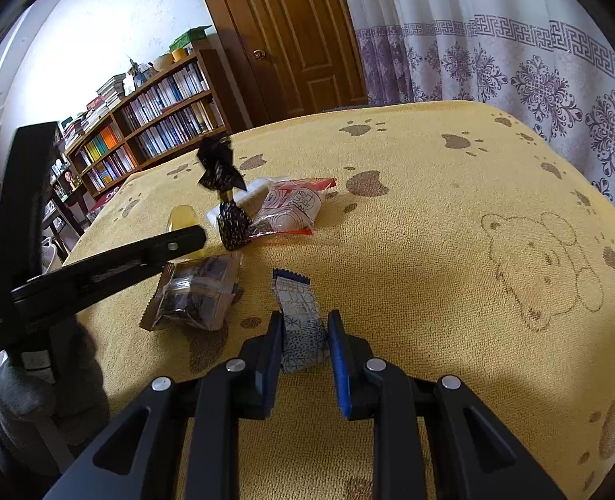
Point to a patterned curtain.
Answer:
[508,58]

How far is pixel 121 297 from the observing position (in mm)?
199

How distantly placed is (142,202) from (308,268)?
0.318 metres

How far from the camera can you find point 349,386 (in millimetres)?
68

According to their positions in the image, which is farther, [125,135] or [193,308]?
[125,135]

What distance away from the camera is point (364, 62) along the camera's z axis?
97.6cm

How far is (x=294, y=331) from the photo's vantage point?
11.0 cm

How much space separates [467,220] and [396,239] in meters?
0.060

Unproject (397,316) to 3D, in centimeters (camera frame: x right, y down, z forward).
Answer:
(4.9, 3.6, 12.5)

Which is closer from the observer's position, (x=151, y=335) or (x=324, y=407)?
(x=324, y=407)

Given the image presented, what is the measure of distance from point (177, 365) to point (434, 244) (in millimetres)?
190

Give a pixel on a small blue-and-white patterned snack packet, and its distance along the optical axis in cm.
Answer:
(300, 322), 11.3 cm

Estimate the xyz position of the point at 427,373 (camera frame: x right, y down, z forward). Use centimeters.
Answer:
(5.9, 6.0, 10.0)

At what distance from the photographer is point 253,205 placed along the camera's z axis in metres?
0.213

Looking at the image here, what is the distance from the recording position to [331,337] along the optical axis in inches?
3.75

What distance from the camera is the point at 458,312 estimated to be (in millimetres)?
115

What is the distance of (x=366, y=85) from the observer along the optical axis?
1096 millimetres

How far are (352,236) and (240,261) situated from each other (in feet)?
0.270

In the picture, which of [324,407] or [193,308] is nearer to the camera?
[324,407]

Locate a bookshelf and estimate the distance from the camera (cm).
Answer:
(158,110), 122.6 cm

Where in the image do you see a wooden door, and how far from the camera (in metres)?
(290, 46), 1.106 metres

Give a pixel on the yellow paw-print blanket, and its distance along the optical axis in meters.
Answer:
(427, 231), 0.159 meters
